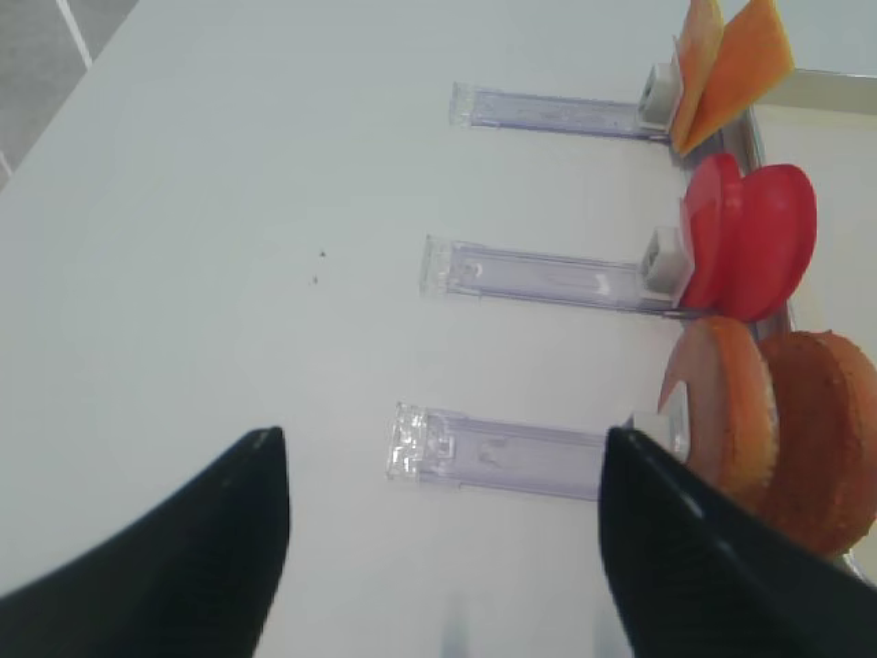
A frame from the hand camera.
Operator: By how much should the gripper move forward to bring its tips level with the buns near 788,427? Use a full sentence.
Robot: For the fingertips to be even with the buns near 788,427, the arm must advance 13.2 centimetres.
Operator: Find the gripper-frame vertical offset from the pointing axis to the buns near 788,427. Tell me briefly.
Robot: It's 7.8 centimetres down in the gripper's frame.
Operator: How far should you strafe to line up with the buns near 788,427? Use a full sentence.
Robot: Compared with the fingertips, the buns near 788,427 sit off to the side by 14.1 centimetres right.
